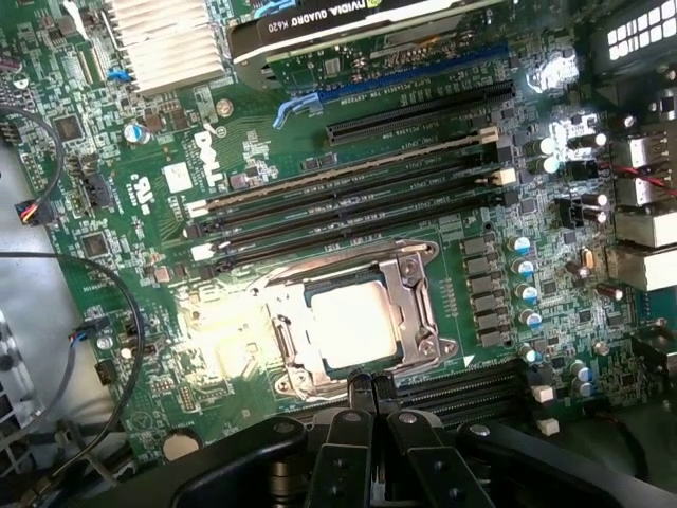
Q1. How much is the width of the cpu at x=353, y=324? (in cm)
A1. 3.9

Q2. How far is it from the cpu at x=353, y=324 over to the finned heatsink at x=160, y=42? (in cm)
A2. 16.1

Q3. Camera-to-finned heatsink at x=160, y=42 range? (in cm)
A3. 18.6

